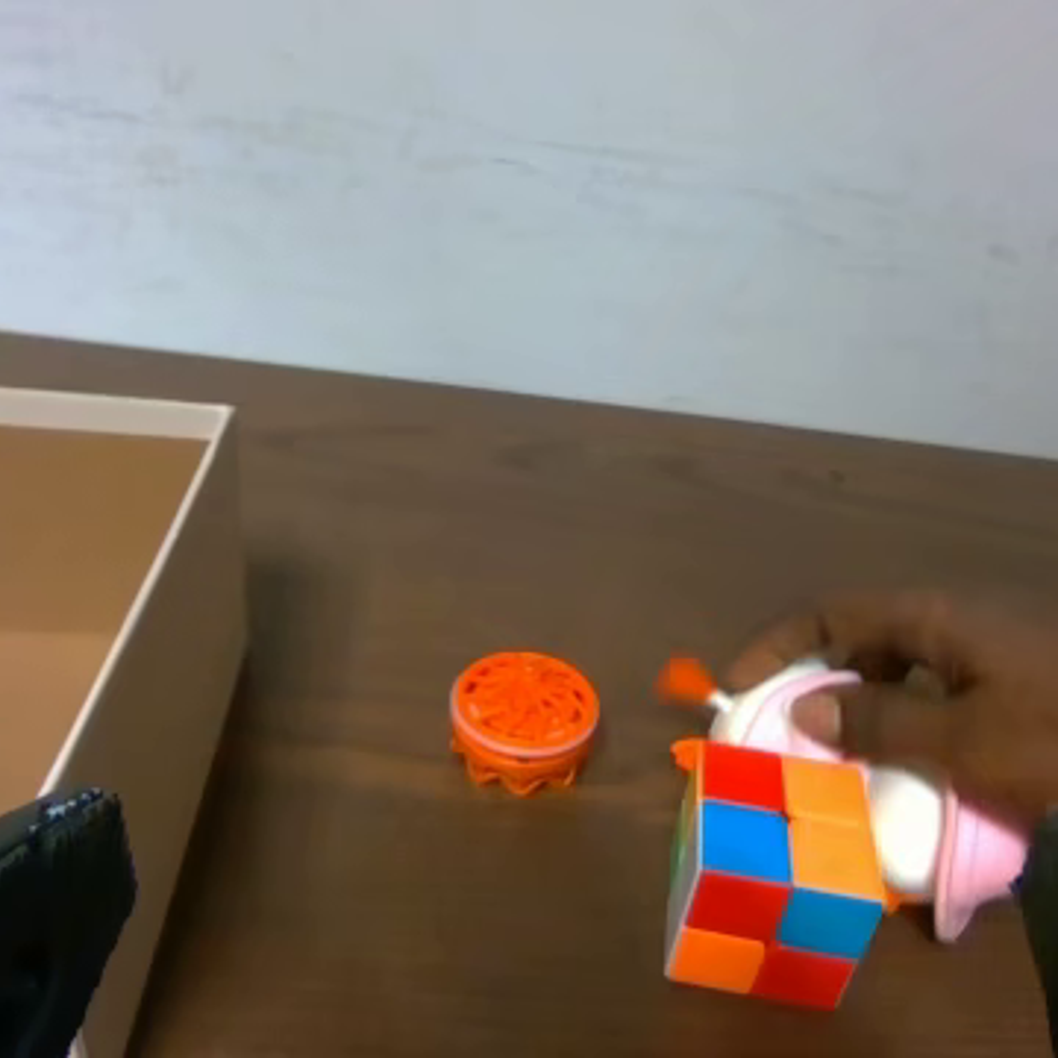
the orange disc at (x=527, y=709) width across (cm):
4.8
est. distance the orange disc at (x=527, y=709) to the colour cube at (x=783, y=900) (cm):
11.4
